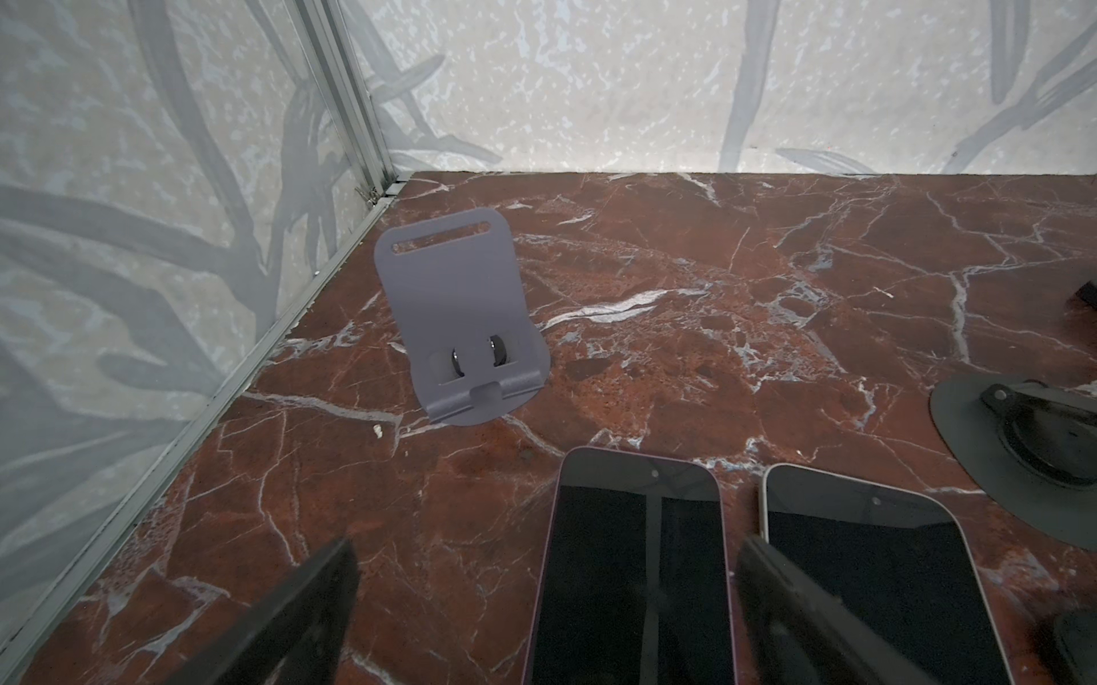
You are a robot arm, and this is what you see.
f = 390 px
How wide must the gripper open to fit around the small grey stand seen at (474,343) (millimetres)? ~58 mm
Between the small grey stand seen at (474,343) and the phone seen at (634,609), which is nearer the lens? The phone
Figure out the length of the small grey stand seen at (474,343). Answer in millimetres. ~104 mm
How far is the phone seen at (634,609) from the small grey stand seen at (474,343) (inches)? ~4.8 in
